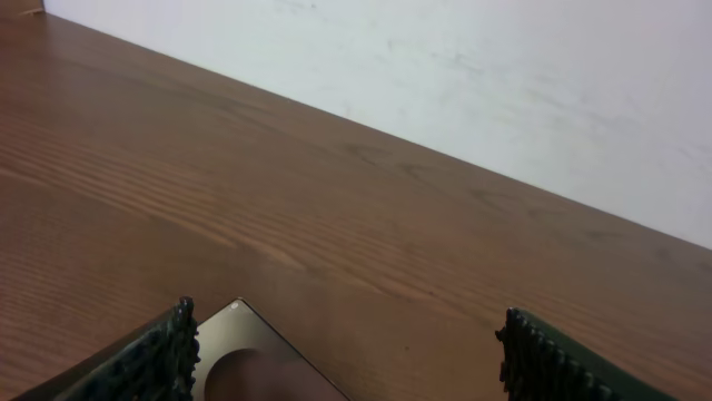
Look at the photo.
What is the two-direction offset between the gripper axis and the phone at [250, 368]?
Go 6.6 centimeters to the left and 11.7 centimeters down.

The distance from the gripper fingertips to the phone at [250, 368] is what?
About 15.7 centimeters from the phone at [250, 368].

